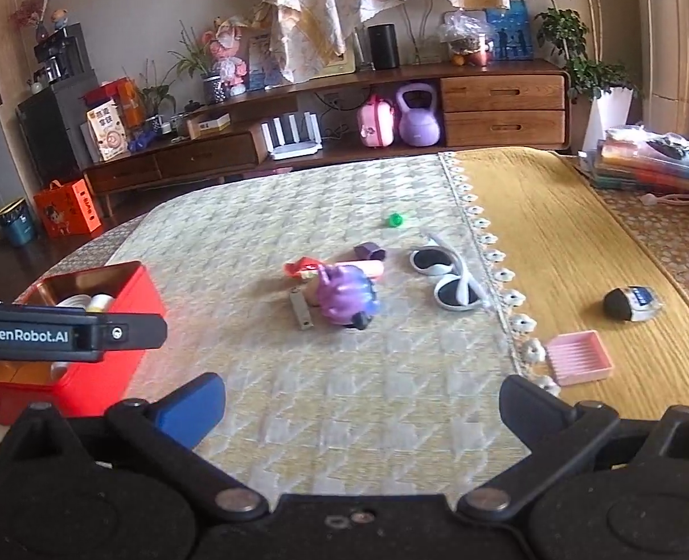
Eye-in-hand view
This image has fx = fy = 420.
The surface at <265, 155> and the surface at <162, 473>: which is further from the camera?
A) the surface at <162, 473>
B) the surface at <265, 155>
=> B
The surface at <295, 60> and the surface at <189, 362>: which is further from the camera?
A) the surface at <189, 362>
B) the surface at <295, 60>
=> B
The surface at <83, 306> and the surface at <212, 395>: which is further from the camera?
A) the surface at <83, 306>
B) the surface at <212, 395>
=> A
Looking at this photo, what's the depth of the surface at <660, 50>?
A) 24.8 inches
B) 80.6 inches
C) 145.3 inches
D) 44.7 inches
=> D
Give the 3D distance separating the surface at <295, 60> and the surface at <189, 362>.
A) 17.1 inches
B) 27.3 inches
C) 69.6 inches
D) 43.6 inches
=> C
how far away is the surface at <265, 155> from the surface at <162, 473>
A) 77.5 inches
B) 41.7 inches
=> A
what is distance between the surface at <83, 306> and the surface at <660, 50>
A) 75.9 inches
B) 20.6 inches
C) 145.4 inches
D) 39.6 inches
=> A
